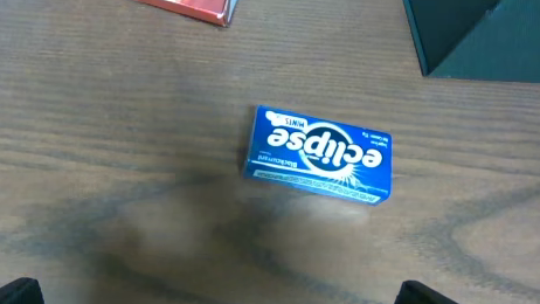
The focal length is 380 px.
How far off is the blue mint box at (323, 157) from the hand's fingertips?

12.4 centimetres.

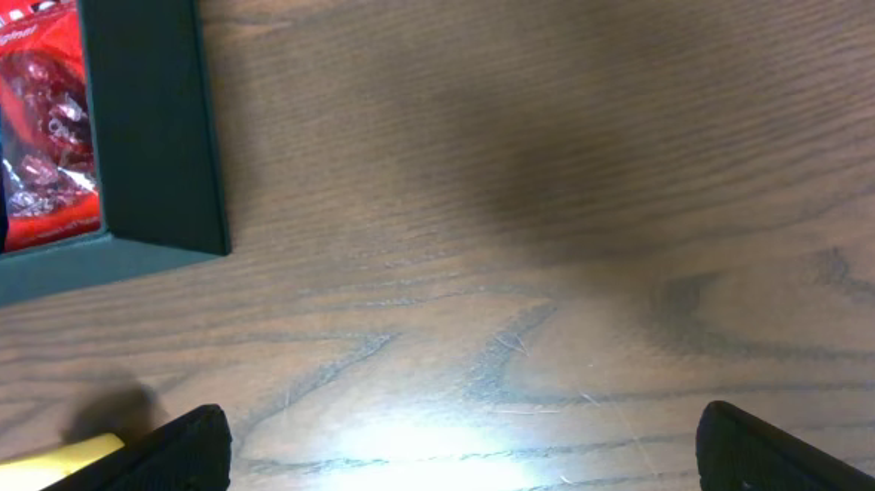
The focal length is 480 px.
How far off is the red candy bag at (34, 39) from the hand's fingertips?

29.2 centimetres.

